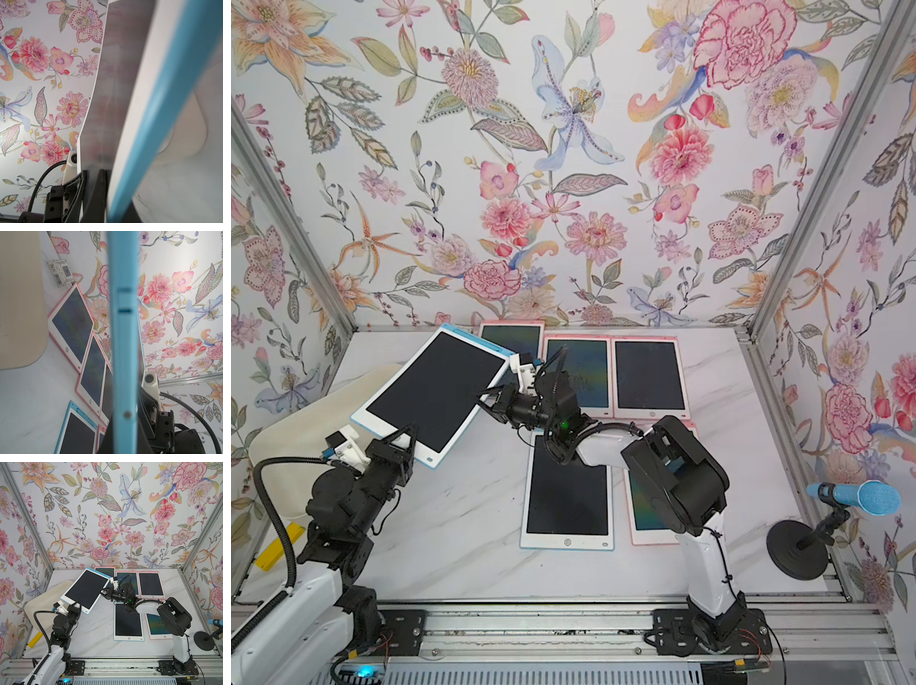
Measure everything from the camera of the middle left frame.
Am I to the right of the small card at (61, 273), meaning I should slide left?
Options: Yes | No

Yes

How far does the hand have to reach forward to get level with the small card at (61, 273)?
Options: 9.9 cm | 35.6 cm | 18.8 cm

35.6 cm

